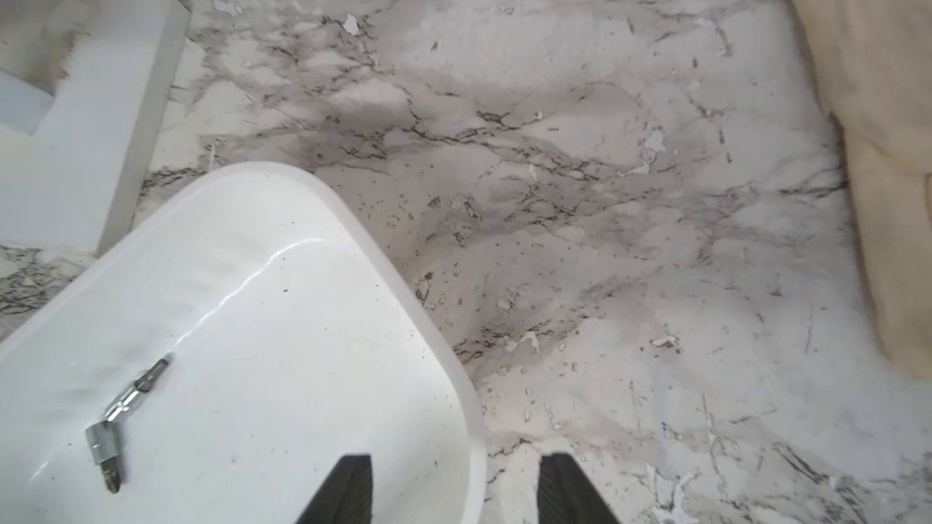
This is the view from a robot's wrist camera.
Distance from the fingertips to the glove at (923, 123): 0.25 m.
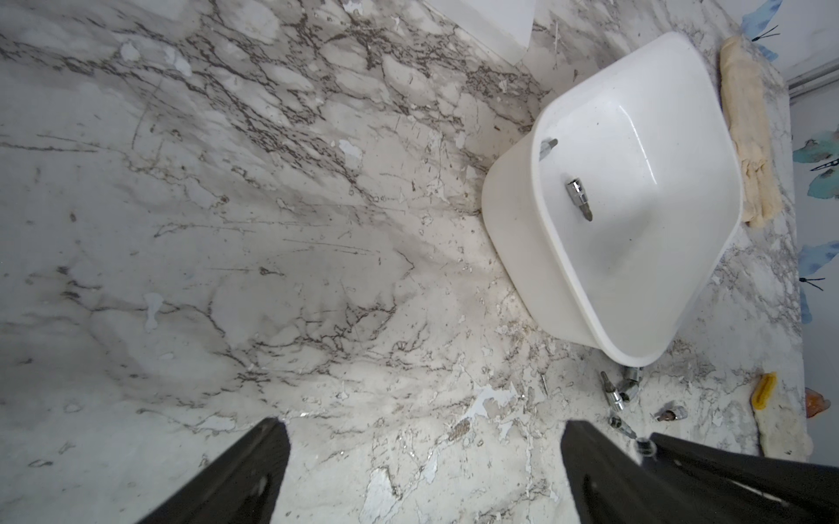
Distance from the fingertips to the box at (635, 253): 0.29 m.
